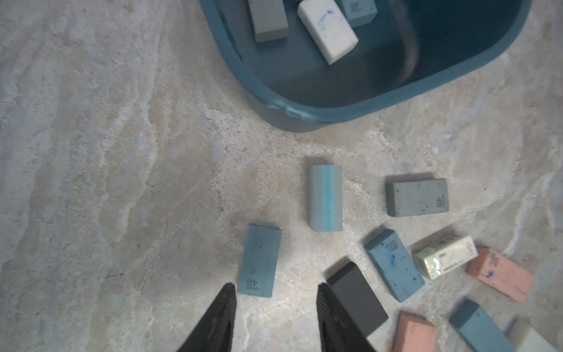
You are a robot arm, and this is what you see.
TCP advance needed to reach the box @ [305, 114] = 2.3cm
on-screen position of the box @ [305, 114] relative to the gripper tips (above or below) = above
